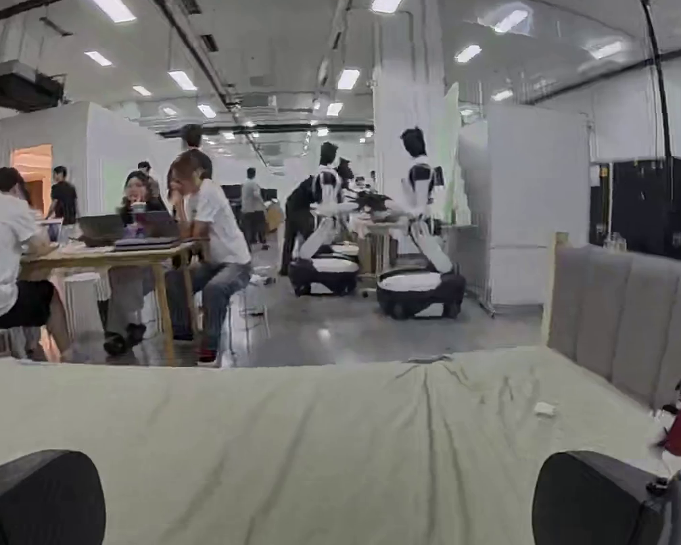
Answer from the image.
Q: how much deeper in the frame is the surface at x=197, y=3 than the surface at x=439, y=211
Answer in feet. Roughly is fine.
A: 8
Q: which one closer to camera, the surface at x=344, y=74 or the surface at x=209, y=422?
A: surface at x=209, y=422
Q: Looking at this photo, what's the depth of the surface at x=273, y=322? Answer in feet. Roughly is fine.
A: 10
Q: I need the actual distance from the surface at x=273, y=322 to the surface at x=527, y=145, not the on-screen one. Answer in feet. Roughly is fine.
A: 8
Q: The surface at x=527, y=145: more than 6 feet from the lens or not?
A: Yes
